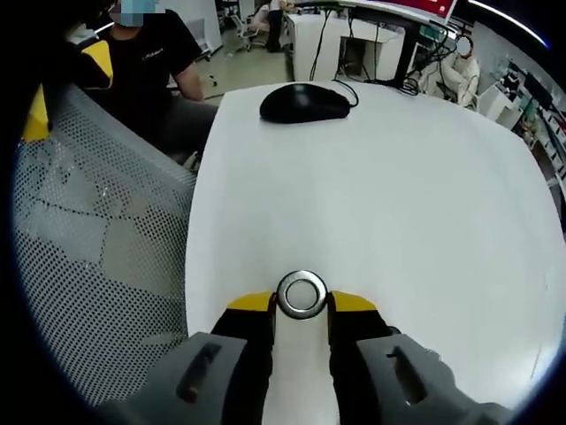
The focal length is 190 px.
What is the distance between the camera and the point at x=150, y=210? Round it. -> 13 cm
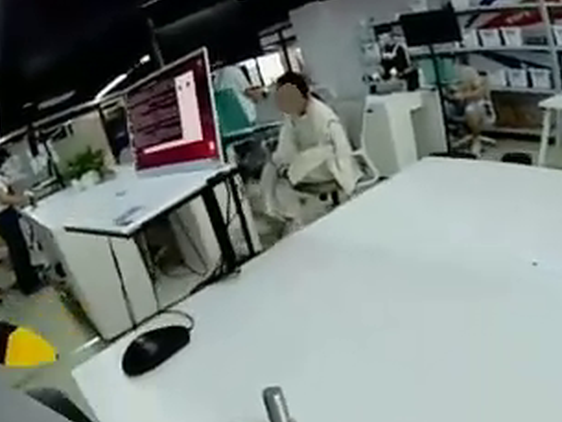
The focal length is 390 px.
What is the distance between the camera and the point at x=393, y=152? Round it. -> 353 cm
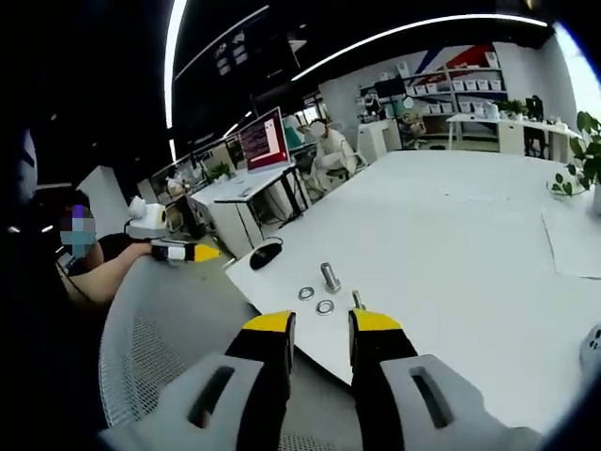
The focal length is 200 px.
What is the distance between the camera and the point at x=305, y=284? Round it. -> 43 cm
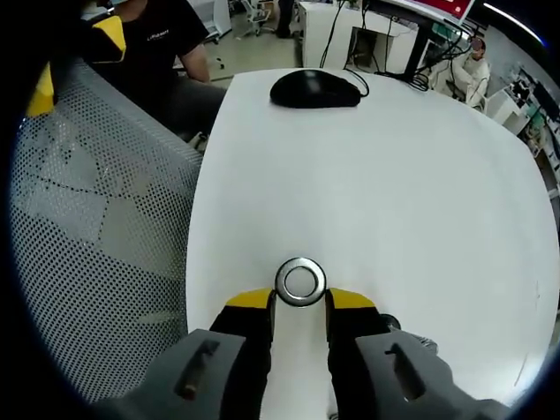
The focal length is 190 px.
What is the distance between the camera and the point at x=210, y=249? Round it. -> 14 cm
